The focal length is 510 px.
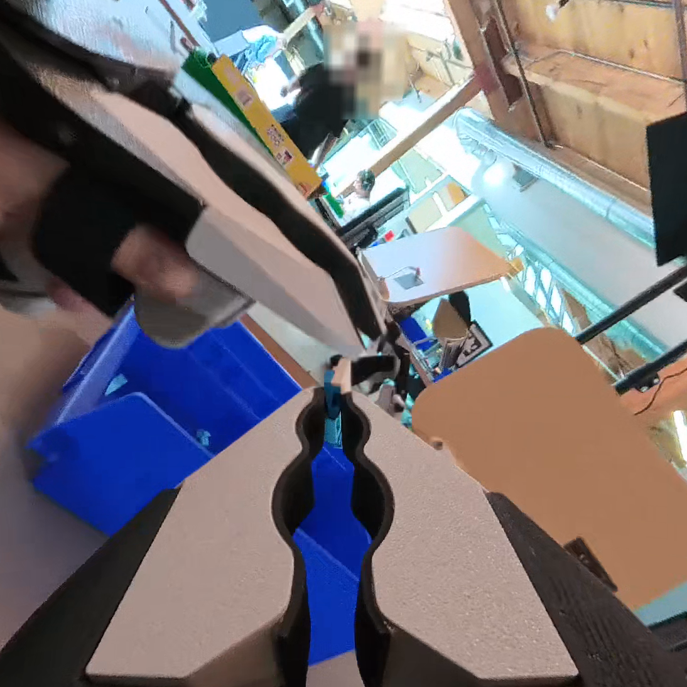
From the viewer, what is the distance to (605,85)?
5.010m

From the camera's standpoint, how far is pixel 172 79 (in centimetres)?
19.1

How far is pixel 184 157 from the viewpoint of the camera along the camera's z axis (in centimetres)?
15.6

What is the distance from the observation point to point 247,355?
474 mm

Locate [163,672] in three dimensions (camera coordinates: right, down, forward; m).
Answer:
(-0.023, 0.042, 0.057)

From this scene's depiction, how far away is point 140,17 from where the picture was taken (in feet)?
4.819

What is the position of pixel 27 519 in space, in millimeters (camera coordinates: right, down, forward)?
(-179, 101, 267)

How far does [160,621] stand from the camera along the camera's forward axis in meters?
0.064

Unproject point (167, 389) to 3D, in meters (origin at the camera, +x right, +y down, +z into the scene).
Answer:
(-0.164, 0.049, 0.466)

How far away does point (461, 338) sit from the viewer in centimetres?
282.0

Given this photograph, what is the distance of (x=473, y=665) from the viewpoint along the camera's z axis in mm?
59

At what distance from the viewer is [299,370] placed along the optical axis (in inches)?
25.82
